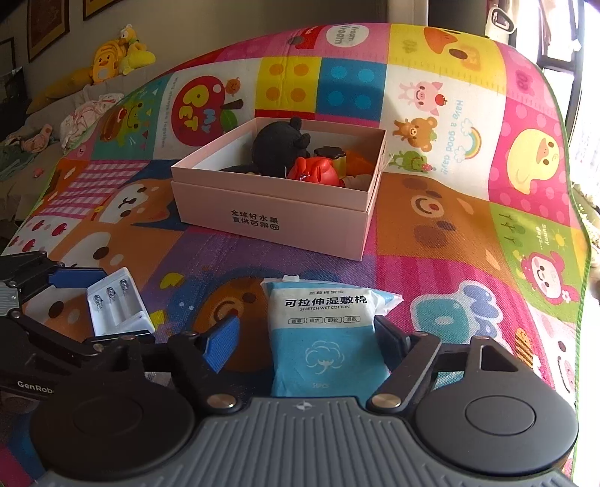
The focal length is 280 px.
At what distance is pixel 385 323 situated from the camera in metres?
0.12

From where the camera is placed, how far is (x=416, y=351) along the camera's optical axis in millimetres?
80

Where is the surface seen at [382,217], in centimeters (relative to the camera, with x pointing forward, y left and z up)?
(29.6, -8.6, 3.9)

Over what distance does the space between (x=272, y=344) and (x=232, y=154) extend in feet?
0.96

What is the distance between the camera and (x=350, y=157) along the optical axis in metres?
0.34

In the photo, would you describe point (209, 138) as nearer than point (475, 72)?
No

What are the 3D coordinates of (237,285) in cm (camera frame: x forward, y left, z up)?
(22.7, 5.4, -2.7)

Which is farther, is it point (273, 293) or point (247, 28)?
point (247, 28)

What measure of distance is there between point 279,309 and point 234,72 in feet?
1.39

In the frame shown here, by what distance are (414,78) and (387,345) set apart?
399 millimetres

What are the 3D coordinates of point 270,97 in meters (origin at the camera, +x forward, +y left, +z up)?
(0.393, 0.052, 0.246)

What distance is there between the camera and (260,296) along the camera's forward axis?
8.57 inches

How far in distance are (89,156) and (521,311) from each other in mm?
802

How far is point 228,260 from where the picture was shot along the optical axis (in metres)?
0.25

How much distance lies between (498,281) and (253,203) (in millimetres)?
255

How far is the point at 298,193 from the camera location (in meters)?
0.22

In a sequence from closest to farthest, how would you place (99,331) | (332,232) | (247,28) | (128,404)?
(128,404) < (99,331) < (332,232) < (247,28)

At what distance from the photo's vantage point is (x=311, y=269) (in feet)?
0.79

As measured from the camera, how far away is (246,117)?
415 millimetres

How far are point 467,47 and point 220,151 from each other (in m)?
0.43

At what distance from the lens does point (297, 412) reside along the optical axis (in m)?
0.05

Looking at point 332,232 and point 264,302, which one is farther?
point 332,232

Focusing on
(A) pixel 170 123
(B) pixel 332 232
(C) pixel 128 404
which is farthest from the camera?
(A) pixel 170 123
